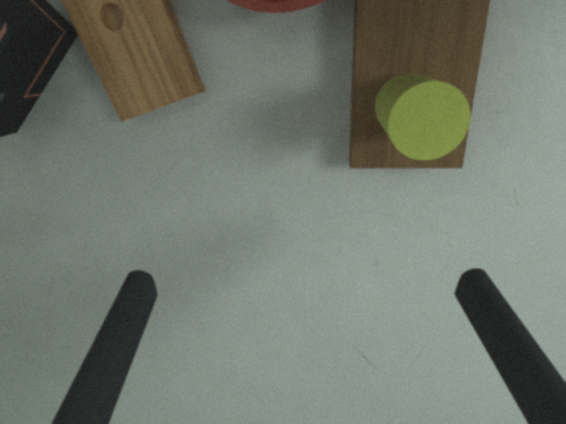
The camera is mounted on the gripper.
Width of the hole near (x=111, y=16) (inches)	0.5
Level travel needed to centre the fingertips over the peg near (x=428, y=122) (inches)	2.5
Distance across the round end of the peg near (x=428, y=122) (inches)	1.1
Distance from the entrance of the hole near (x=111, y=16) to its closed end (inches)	0.2
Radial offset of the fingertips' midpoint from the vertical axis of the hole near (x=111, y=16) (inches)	5.4
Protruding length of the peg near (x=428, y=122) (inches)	1.9
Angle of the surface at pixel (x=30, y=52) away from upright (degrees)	0
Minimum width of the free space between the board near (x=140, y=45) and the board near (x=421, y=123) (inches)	3.1
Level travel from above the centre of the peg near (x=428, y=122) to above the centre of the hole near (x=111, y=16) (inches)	5.9
